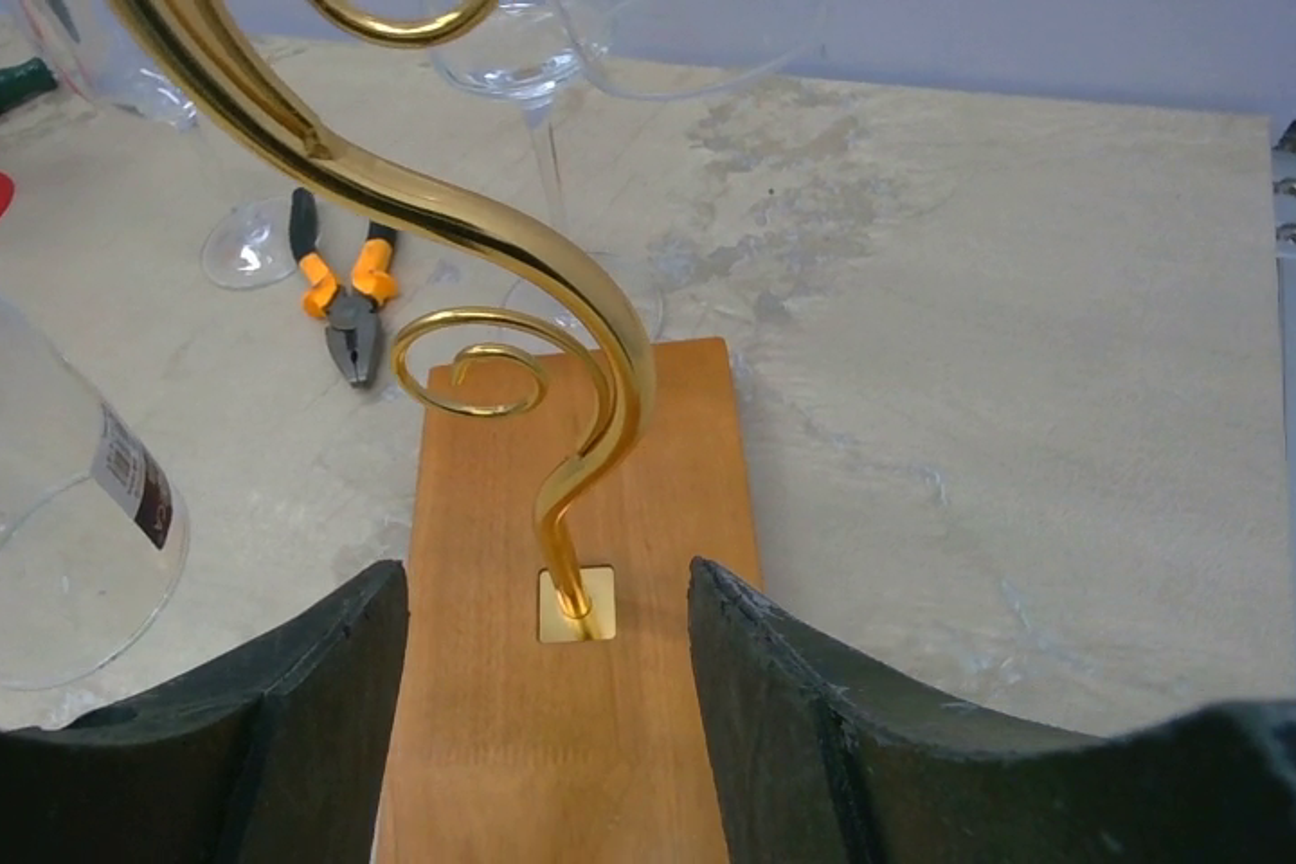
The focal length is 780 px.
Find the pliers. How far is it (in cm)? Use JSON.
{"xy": [342, 305], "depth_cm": 36.4}
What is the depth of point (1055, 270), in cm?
32.1
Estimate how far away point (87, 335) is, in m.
0.401
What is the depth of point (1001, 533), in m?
0.266
